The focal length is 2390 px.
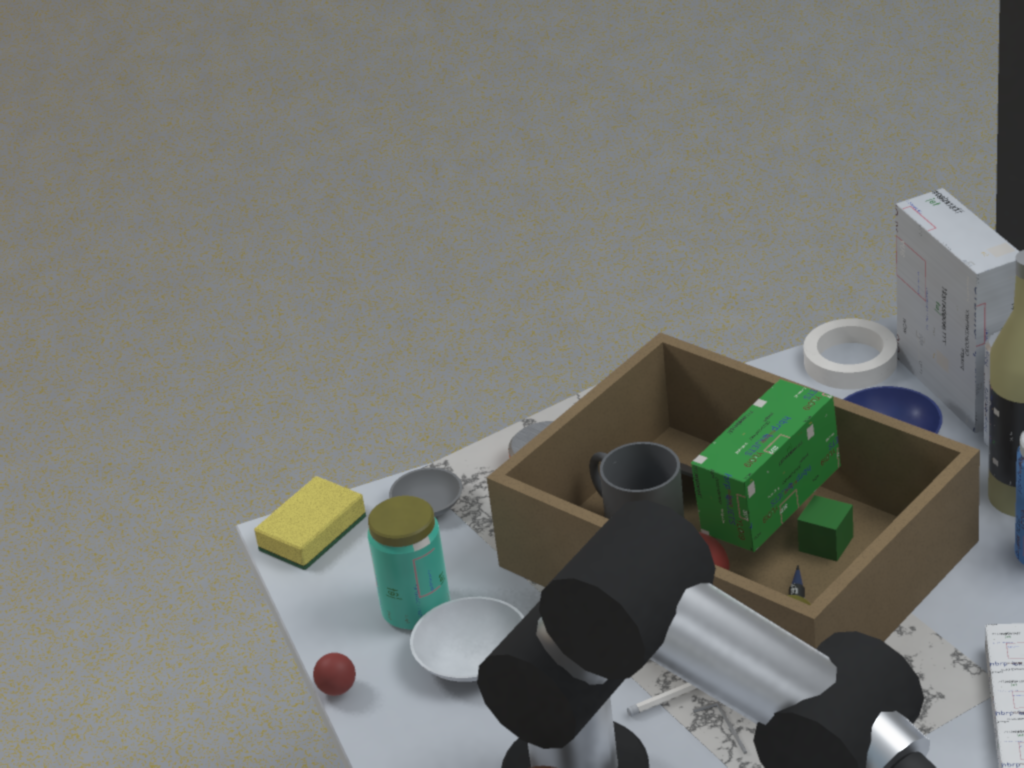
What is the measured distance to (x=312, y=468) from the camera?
3743 mm

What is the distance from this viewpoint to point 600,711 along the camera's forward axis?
2155mm

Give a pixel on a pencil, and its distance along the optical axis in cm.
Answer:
(660, 699), 232.6 cm

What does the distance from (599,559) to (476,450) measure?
2.316ft

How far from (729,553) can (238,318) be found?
1776mm

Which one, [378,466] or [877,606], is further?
[378,466]

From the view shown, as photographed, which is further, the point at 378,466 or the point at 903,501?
the point at 378,466

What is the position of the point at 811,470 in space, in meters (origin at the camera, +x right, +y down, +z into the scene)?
(0.306, 0.088, 2.448)

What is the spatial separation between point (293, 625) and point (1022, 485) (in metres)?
0.757

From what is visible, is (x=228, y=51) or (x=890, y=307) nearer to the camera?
(x=890, y=307)

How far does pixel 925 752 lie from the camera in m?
2.067

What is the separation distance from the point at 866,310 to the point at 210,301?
1.130m

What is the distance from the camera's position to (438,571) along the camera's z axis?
2.429 metres

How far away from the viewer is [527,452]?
248.1cm

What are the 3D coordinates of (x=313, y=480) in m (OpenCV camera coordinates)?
(-0.218, 0.106, 2.626)

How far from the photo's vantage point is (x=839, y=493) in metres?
2.557

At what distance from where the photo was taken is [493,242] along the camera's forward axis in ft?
13.832

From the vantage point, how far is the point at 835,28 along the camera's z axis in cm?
471.5

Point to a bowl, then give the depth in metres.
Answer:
(461, 635), 2.438 metres
